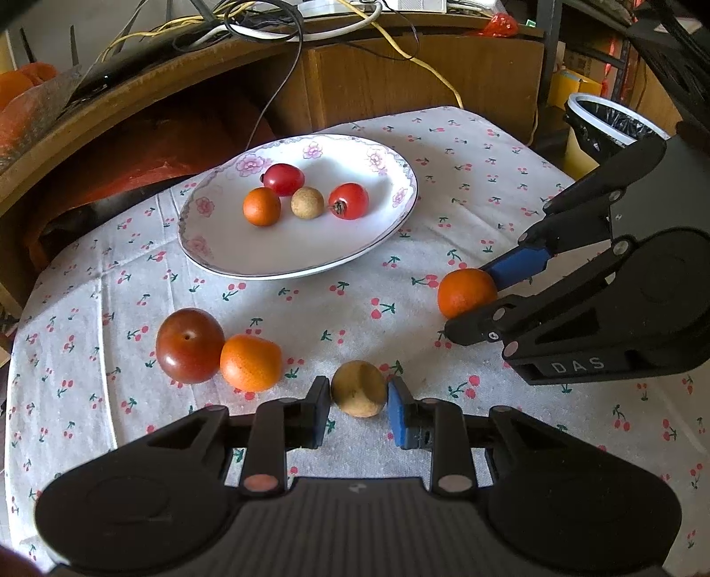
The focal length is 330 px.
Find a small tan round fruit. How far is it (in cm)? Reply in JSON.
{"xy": [358, 388], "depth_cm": 14.4}
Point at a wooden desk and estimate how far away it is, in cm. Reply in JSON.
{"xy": [400, 71], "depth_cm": 31.8}
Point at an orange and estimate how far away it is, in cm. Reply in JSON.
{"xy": [250, 363], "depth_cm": 15.6}
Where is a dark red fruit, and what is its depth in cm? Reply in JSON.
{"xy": [189, 345], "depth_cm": 15.3}
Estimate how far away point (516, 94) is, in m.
0.423
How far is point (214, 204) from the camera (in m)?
0.253
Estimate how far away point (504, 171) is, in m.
0.279
